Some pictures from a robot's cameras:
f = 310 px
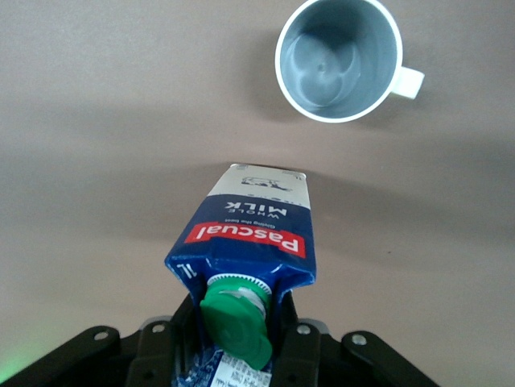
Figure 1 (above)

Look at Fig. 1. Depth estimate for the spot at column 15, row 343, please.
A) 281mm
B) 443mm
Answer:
B)
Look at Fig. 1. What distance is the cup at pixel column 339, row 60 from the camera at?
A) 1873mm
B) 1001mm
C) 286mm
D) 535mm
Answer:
C)
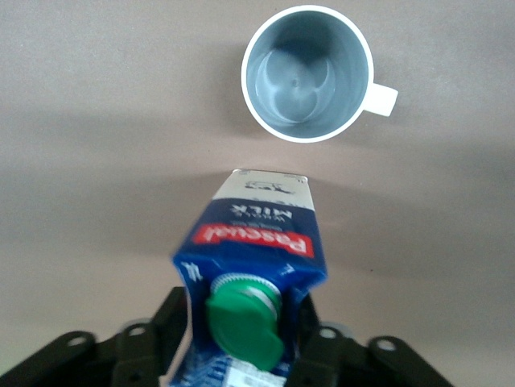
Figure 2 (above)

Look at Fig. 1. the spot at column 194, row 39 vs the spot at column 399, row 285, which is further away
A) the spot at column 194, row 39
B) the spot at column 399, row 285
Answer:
B)
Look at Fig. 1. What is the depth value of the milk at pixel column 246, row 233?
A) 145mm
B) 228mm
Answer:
A)
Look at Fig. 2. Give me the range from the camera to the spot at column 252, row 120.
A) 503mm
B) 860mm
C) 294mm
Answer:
C)
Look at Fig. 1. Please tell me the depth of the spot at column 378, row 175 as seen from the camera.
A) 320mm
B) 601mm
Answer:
A)
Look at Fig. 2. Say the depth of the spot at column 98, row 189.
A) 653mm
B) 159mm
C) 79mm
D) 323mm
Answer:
D)
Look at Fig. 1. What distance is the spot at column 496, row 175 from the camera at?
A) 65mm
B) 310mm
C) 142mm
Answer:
B)
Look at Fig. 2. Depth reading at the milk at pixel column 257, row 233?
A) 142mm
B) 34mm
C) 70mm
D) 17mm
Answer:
A)
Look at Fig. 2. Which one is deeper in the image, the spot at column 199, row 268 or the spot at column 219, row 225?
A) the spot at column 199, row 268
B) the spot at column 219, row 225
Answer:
B)
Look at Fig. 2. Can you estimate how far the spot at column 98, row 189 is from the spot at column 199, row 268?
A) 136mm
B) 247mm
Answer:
B)
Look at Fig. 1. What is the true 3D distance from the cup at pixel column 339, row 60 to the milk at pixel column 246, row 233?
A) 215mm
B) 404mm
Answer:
A)
